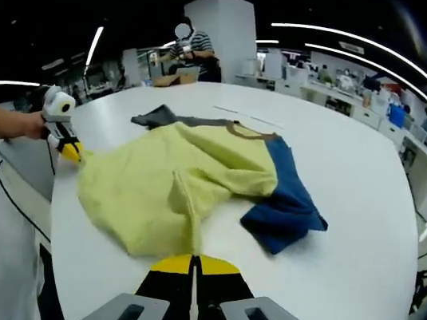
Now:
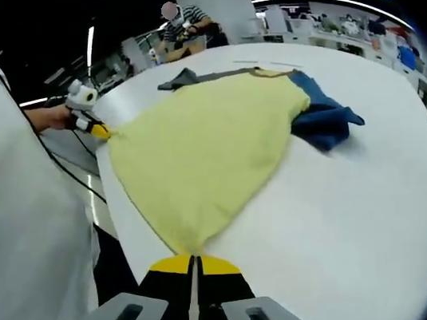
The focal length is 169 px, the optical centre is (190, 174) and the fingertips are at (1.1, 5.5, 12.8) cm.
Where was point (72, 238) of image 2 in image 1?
[18, 264]
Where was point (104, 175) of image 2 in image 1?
[57, 211]
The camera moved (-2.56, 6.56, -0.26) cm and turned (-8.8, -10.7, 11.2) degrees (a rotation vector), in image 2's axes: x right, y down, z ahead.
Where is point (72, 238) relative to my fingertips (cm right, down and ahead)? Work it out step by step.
Same point in image 1: (18, 264)
Lens distortion: too large to triangulate
Depth ~ 19.0 cm
Right of the camera ~ -17.3 cm
Down from the camera ~ 9.3 cm
From the fingertips = (right, down, depth) - fingertips = (-17.3, 9.3, 19.0) - (1.1, 5.5, 12.8) = (-18.4, 3.8, 6.2) cm
Would the fingertips close on that exact spot? no
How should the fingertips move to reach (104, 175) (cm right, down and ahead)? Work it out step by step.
Same point in image 1: (57, 211)
Lens distortion: too large to triangulate
Depth ~ 27.1 cm
Right of the camera ~ -15.2 cm
Down from the camera ~ 0.2 cm
From the fingertips = (right, down, depth) - fingertips = (-15.2, 0.2, 27.1) - (1.1, 5.5, 12.8) = (-16.3, -5.3, 14.3) cm
Would the fingertips close on that exact spot? no
